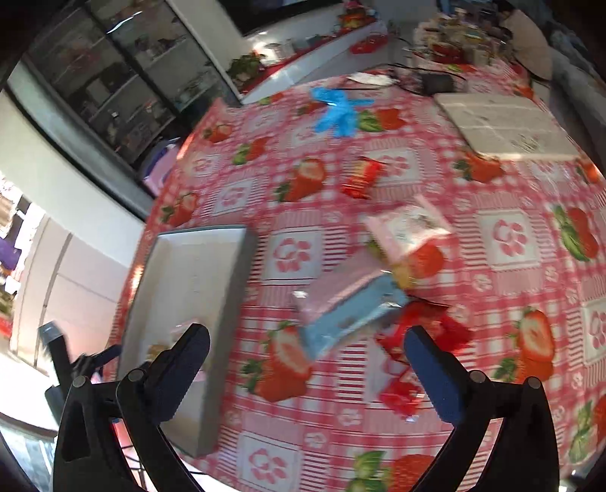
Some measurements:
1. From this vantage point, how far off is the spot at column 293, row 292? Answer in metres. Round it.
0.24
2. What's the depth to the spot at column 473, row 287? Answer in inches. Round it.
7
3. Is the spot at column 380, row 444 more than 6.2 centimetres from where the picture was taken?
Yes
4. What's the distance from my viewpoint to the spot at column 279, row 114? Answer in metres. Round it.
0.45
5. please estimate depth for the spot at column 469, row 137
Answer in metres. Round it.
0.23
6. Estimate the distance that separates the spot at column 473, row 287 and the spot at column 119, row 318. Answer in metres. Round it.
0.48
